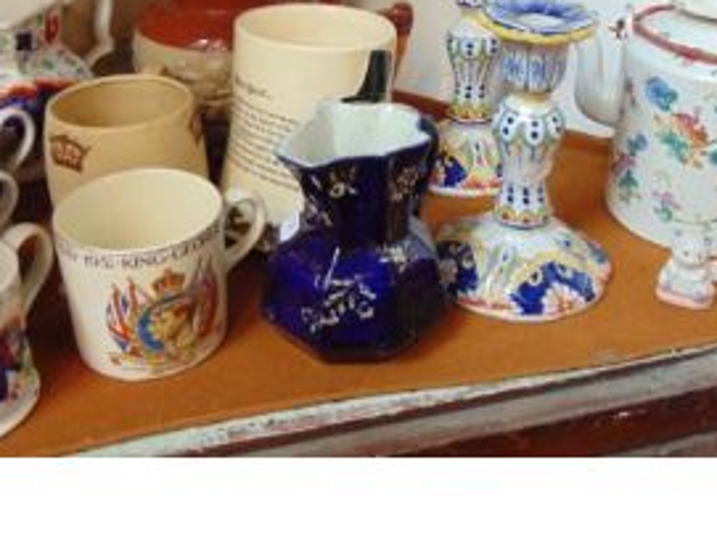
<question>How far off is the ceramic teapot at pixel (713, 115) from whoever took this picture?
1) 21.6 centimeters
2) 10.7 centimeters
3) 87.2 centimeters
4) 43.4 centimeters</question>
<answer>3)</answer>
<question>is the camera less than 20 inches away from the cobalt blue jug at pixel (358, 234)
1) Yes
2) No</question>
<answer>2)</answer>
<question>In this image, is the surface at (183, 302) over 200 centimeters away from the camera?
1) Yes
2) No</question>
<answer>2)</answer>
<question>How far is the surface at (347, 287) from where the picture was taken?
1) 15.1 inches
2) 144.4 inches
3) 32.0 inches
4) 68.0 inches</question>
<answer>3)</answer>
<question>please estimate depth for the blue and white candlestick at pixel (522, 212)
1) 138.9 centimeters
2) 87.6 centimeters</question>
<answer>2)</answer>
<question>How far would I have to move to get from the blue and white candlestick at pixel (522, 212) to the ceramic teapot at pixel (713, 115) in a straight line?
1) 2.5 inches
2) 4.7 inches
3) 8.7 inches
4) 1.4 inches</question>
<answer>2)</answer>
